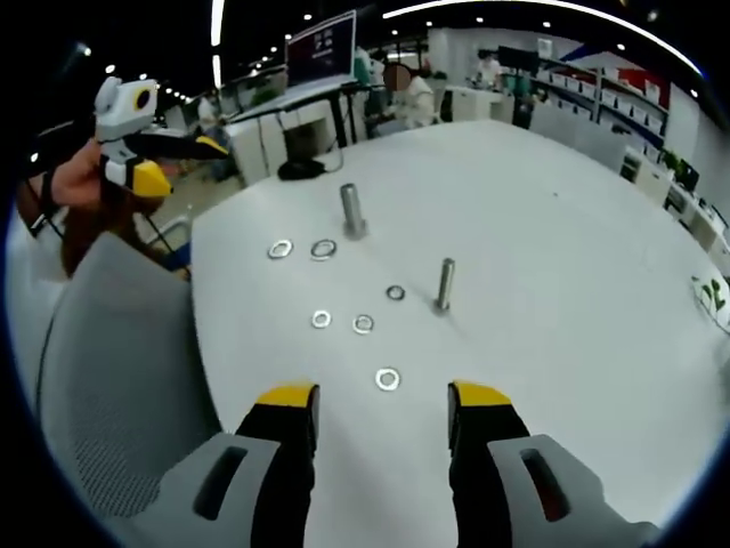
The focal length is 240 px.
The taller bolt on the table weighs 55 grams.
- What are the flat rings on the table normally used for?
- They are washers, normally used to spread the load under a bolt head or nut.
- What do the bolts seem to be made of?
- They seem to be made of metal.
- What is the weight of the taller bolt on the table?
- The taller bolt weighs 55 grams.
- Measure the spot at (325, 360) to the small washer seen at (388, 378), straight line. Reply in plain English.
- Roughly 55 mm in a straight line.
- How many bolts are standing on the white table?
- Two bolts.
